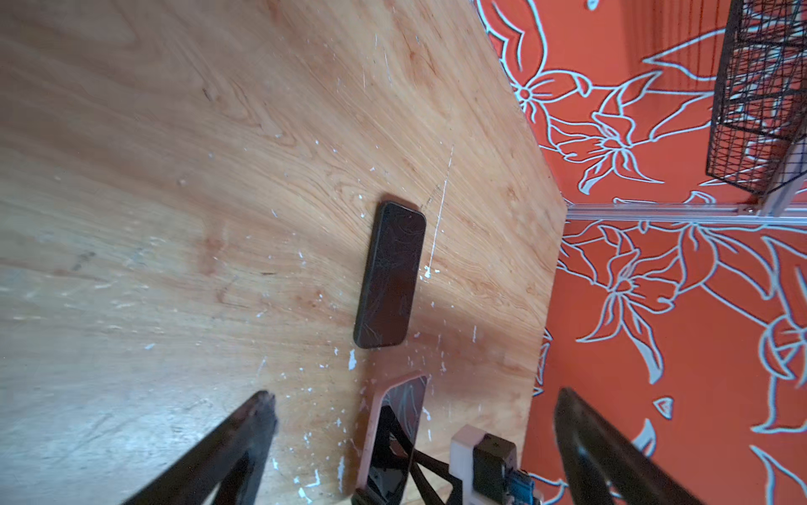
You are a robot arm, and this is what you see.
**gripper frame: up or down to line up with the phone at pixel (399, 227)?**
The gripper should go down.

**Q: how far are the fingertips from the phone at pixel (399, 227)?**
My estimate: 9.2 inches.

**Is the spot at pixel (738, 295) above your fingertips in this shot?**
Yes.

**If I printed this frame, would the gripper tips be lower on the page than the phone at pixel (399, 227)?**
Yes.

